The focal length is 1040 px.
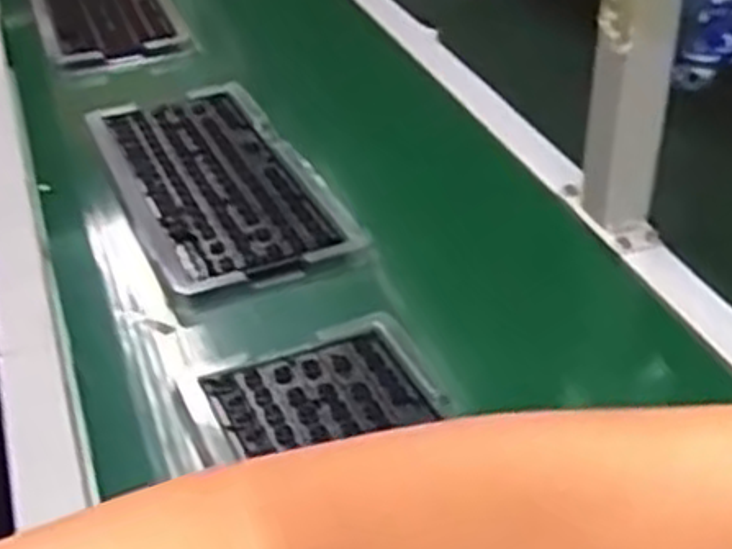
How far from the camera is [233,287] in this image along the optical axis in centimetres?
77.3

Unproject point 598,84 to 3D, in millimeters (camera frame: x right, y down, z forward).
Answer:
(166, -136, 761)

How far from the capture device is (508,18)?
123.6cm

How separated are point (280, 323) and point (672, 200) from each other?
31.1 centimetres

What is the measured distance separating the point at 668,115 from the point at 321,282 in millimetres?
281

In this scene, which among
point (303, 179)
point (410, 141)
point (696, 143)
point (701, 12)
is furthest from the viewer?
point (410, 141)

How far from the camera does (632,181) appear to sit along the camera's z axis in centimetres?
79.6

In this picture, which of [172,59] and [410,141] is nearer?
[172,59]

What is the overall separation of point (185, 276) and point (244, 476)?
0.54 m

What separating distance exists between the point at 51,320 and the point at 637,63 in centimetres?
44.2

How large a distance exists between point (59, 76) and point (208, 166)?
0.34 meters

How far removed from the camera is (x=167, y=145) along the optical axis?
3.116 feet

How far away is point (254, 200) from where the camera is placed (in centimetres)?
88.3

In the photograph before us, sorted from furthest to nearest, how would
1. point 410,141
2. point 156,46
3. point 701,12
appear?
point 410,141, point 156,46, point 701,12

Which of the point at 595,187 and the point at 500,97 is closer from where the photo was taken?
the point at 595,187

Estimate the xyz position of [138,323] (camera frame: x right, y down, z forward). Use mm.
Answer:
(-164, 35, 745)

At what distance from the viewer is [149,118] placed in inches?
39.17

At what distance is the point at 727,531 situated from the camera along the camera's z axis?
8.55 inches

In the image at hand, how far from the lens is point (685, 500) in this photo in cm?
22.1

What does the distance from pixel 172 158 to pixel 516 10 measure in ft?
1.67

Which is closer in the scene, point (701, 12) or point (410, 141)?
point (701, 12)

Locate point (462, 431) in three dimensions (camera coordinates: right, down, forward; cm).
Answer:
(2.3, 3.8, 25.1)

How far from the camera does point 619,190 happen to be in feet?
2.63
